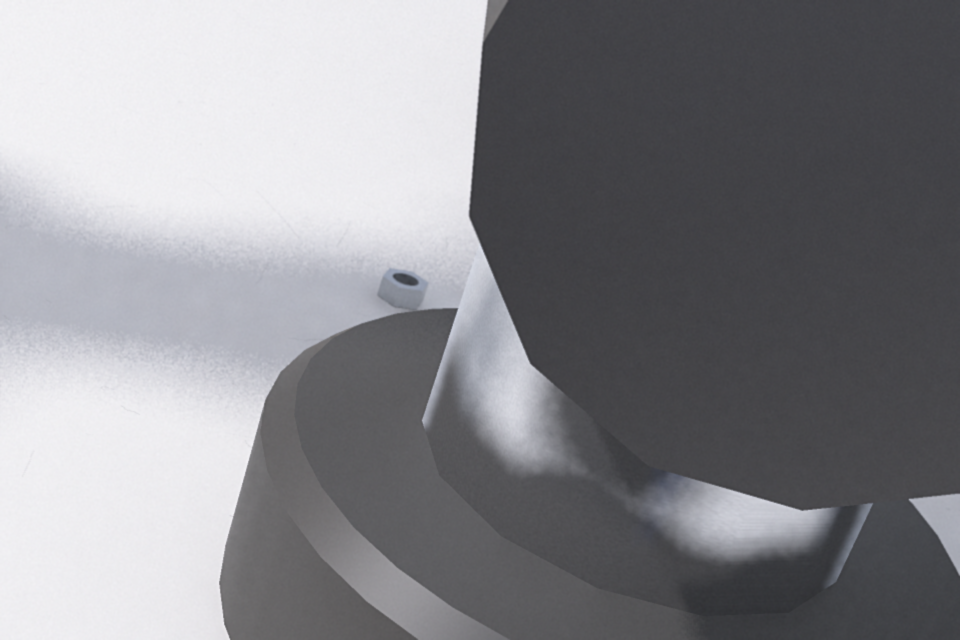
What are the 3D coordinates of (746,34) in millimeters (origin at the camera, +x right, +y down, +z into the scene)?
(28, -30, 165)

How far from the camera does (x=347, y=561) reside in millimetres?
204

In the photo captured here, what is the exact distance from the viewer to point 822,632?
0.217m

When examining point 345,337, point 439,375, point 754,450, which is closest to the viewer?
point 754,450

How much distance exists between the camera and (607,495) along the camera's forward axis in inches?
8.12

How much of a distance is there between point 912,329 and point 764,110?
31mm

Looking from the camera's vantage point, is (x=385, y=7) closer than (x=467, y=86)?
No

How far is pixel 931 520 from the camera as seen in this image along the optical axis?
0.339 meters

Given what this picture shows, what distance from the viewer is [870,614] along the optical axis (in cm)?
22.5

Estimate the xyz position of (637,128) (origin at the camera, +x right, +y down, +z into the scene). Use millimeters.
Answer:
(17, -20, 170)

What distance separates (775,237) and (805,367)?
0.65 inches

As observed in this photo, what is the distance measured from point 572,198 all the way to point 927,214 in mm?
39

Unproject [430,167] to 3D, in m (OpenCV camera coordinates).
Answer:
(-0.014, -0.043, 0.443)

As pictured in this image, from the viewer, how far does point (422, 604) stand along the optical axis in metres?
0.198

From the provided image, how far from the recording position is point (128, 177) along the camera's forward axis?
0.375 meters

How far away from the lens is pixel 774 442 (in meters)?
0.185

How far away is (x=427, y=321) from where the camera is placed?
269 mm

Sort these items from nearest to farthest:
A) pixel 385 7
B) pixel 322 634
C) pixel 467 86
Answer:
pixel 322 634 → pixel 467 86 → pixel 385 7

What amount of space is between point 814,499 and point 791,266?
1.19 inches

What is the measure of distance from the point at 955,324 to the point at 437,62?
0.378 metres

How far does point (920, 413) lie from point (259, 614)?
0.094 m

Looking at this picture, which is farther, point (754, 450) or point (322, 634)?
point (322, 634)

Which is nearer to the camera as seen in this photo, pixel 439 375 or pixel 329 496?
pixel 329 496
